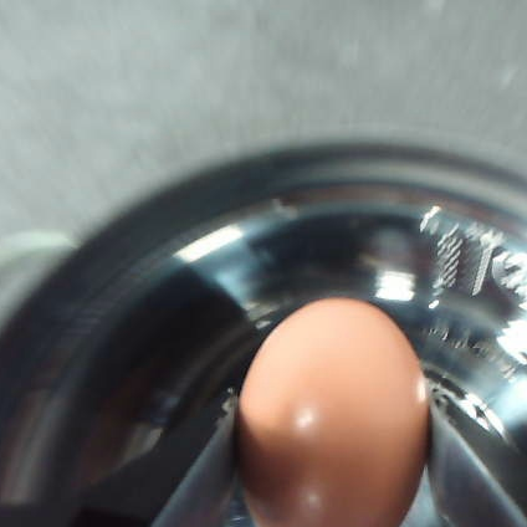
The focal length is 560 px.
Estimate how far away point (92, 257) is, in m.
0.17
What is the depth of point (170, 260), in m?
0.17
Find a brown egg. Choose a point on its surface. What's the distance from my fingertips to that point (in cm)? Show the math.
Where the fingertips would meet: at (338, 404), depth ≈ 13.4 cm
Brown egg: at (333, 409), depth ≈ 10.6 cm
Ahead = object depth - fingertip depth = 10.6 - 13.4 = -2.8 cm
Right of the fingertips ≈ -0.1 cm
Down from the fingertips ≈ -0.4 cm
Distance = √(ahead² + right² + down²) = √((-2.8)² + (-0.1)² + (-0.4)²) = 2.8 cm
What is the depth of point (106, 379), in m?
0.18
